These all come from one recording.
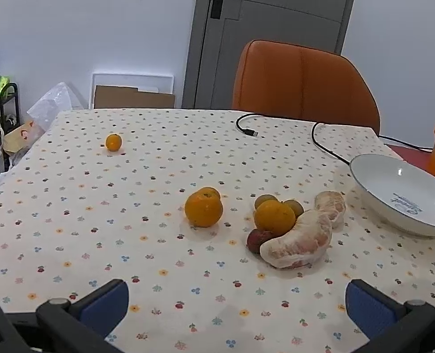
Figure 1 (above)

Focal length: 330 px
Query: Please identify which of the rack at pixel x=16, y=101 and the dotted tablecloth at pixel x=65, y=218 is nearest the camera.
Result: the dotted tablecloth
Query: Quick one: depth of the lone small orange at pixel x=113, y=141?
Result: 455 millimeters
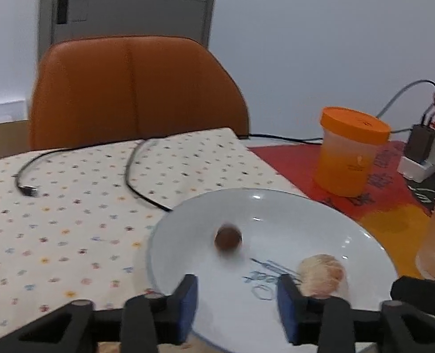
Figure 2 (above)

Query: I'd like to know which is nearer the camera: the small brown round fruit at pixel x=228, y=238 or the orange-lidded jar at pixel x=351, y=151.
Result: the small brown round fruit
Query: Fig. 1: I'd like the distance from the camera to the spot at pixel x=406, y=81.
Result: 1227 millimeters
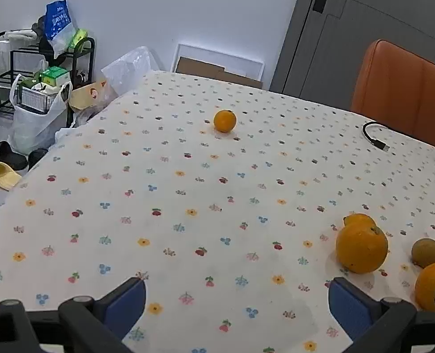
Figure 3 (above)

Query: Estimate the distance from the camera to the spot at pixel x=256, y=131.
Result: 377 millimeters
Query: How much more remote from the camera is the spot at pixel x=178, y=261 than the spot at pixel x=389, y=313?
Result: 112 millimeters
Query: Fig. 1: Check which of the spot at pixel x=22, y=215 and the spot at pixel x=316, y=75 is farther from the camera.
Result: the spot at pixel x=316, y=75
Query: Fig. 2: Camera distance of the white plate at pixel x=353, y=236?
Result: 288 millimeters
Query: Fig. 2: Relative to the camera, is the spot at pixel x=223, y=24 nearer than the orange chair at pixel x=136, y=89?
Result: no
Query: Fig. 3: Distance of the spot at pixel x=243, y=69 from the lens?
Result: 1601 millimeters
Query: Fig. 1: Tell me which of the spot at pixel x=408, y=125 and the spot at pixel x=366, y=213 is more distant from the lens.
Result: the spot at pixel x=408, y=125
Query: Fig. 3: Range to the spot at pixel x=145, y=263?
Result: 185 millimeters
